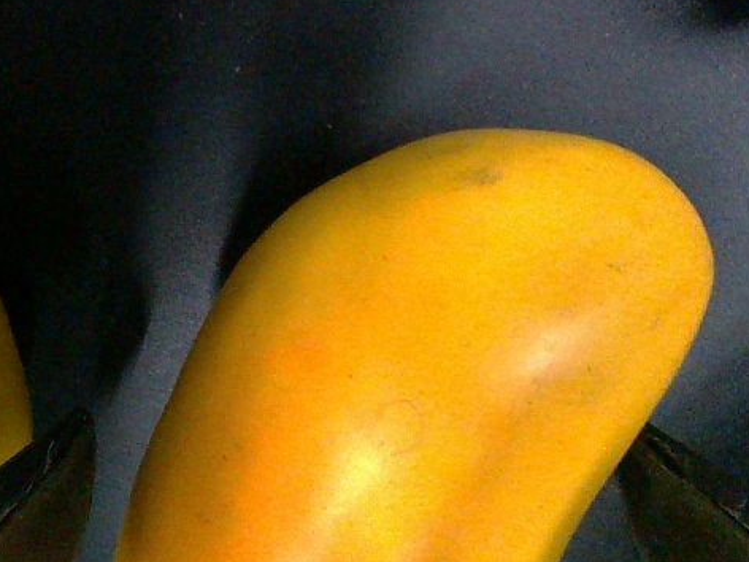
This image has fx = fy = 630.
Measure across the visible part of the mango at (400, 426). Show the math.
Physical span ≈ 5.5 cm
Endpoints: (209, 314), (574, 529)
Span in pixels = √((574 − 209)² + (529 − 314)²) = 424 px
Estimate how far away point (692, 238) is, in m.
0.072
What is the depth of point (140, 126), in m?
0.115
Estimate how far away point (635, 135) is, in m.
0.102
